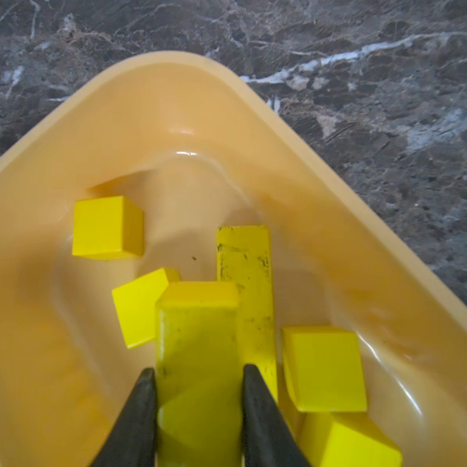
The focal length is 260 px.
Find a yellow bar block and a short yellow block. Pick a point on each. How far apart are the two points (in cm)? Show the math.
Yellow bar block: pixel (199, 365), depth ≈ 8.2 cm
Short yellow block: pixel (108, 219), depth ≈ 14.2 cm
Difference in the image plane ≈ 6.6 cm
Depth difference = 14.2 - 8.2 = 6.0 cm
Straight-line distance = √(difference in the image plane² + depth difference²) = √(6.6² + 6.0²) = 8.9 cm
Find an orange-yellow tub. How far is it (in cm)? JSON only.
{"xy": [165, 133], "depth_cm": 15.8}
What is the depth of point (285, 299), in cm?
15.1
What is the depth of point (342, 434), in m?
0.11
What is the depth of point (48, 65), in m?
0.21
